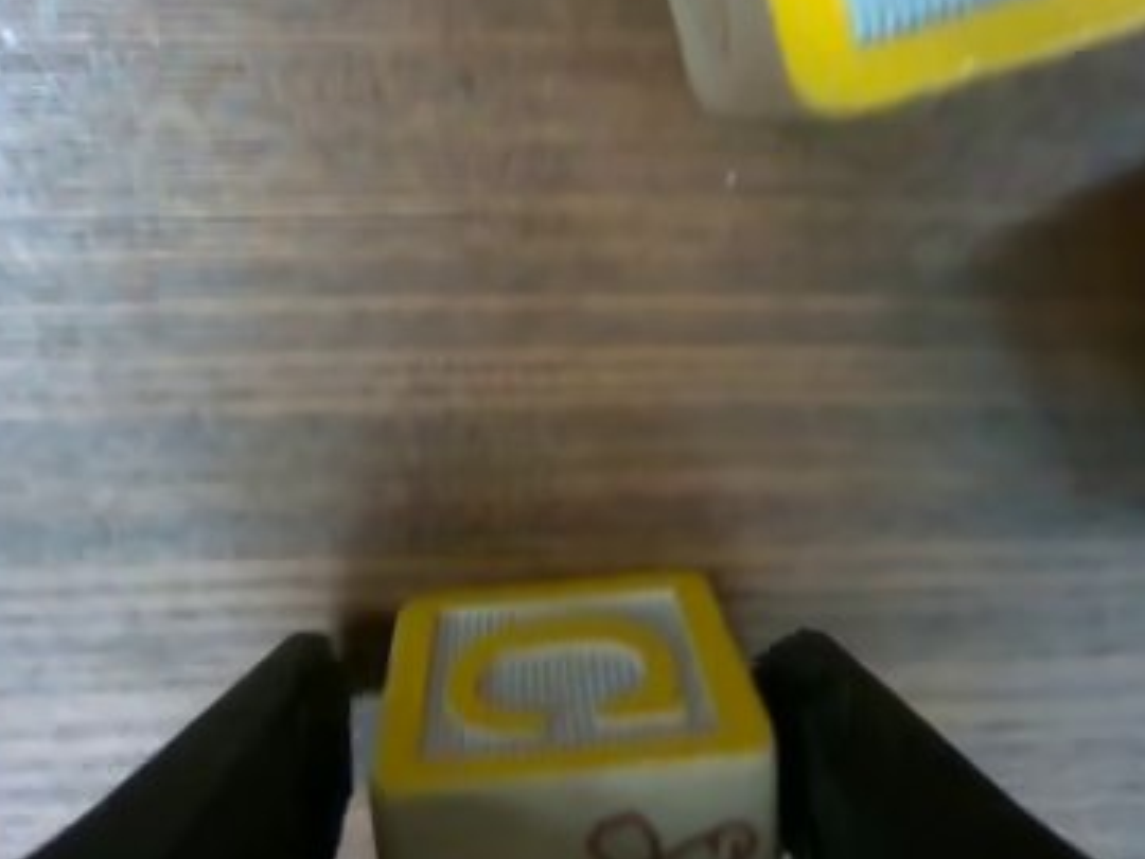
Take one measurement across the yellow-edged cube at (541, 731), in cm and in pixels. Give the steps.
Real size ≈ 3.0 cm
Opposite edges: (376, 731), (774, 731)
Apparent size = 774 − 376 = 398 px
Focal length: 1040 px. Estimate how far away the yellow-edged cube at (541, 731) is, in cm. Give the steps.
Distance = focal length × real size ÷ apparent size = 1040 × 3.0 ÷ 398 = 7.8 cm
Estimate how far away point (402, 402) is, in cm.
9.8
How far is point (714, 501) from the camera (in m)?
0.10
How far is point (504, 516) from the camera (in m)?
0.10
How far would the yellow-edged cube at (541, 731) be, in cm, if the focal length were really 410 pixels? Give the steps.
Distance = focal length × real size ÷ apparent size = 410 × 3.0 ÷ 398 = 3.1 cm
